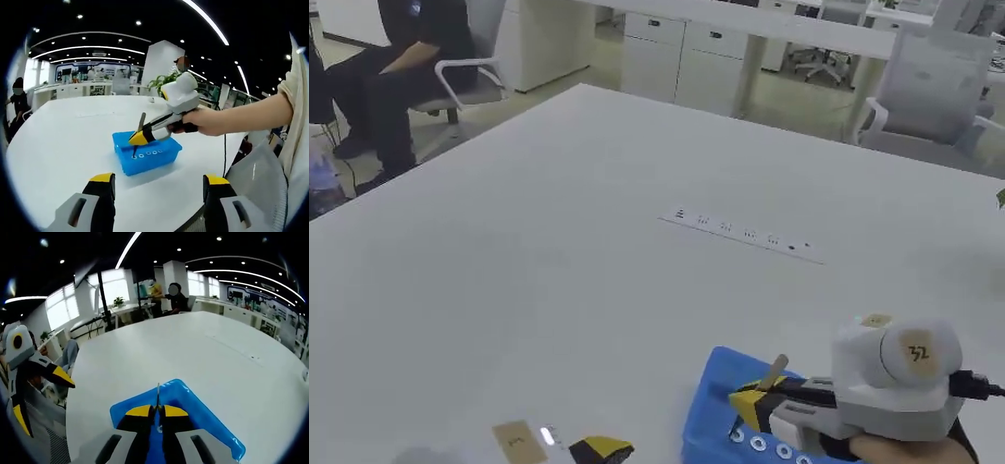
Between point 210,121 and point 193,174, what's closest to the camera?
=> Point 210,121
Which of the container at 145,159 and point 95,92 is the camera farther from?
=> Point 95,92
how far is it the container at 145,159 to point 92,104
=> About 25.7 inches
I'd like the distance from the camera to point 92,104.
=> About 24.2 inches
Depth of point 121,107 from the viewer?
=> About 26.6 inches
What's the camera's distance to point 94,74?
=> About 138.1 inches
